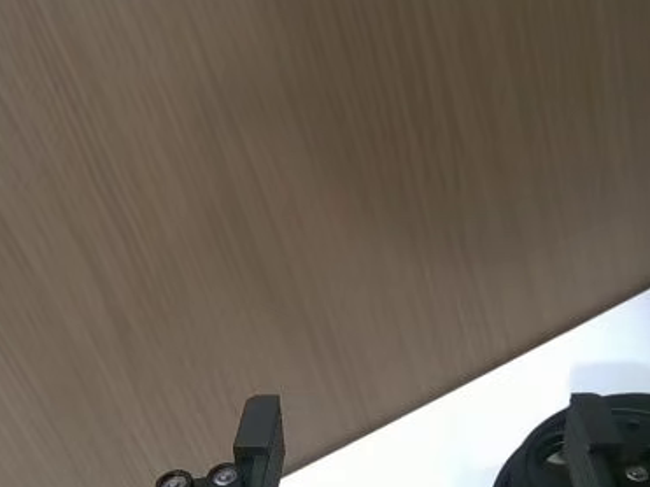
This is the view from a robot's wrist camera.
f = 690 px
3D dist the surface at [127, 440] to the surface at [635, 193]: 35.4 cm
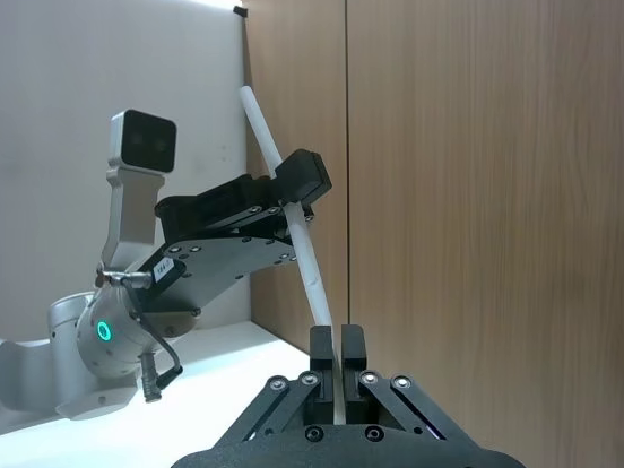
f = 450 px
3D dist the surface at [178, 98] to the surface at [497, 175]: 62.7 cm
